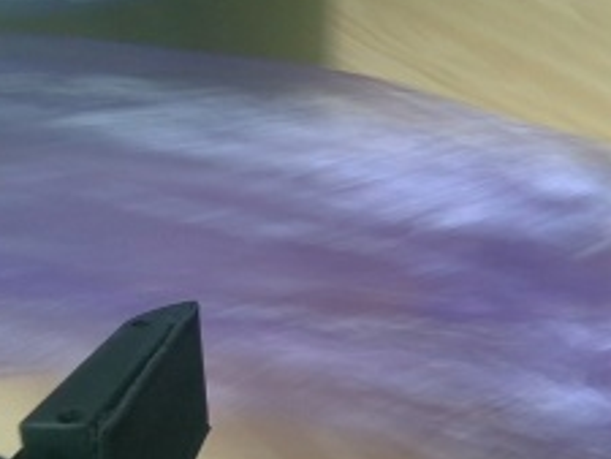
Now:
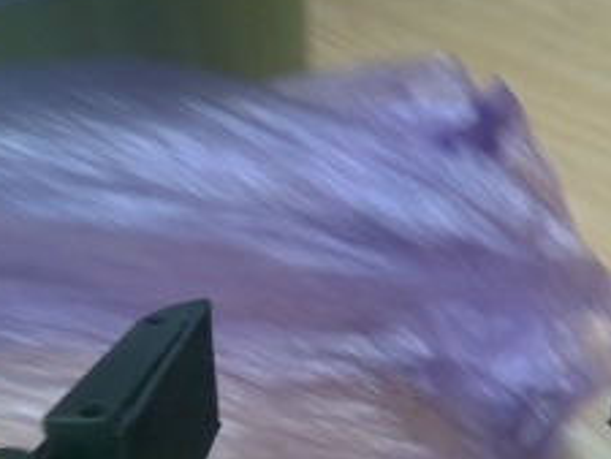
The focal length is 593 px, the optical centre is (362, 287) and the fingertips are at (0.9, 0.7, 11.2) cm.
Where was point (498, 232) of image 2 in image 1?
[526, 228]
